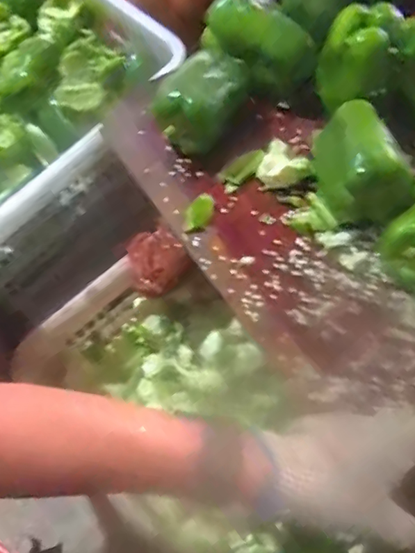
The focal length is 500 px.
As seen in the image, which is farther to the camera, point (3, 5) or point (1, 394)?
point (3, 5)

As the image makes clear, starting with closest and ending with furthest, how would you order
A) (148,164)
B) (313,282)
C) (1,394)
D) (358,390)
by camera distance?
(1,394) < (358,390) < (313,282) < (148,164)

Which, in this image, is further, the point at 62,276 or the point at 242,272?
the point at 62,276

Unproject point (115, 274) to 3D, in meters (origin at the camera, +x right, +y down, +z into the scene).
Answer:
(-0.105, -0.001, 0.584)

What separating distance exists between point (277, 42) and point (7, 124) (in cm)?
38.0

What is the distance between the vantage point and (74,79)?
707 mm

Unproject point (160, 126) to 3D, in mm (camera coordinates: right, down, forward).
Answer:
(-46, -148, 529)

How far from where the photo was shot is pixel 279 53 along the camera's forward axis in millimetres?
560

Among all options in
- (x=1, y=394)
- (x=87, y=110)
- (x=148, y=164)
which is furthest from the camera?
(x=87, y=110)

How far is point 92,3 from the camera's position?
0.763 meters

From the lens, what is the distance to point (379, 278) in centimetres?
48.7

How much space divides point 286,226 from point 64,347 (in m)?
0.300

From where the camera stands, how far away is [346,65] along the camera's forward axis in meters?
0.503

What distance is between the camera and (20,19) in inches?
31.56

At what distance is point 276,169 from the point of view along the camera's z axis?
20.30 inches

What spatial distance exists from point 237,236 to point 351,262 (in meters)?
0.117

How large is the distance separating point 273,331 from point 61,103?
42.3cm

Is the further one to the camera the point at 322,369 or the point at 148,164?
the point at 148,164

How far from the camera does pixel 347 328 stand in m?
0.469

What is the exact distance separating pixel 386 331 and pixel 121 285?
293 millimetres

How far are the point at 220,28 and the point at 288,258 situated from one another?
253 mm

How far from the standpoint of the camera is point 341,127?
0.502 metres

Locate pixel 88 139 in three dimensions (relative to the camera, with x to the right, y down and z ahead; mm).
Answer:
(-147, -167, 658)
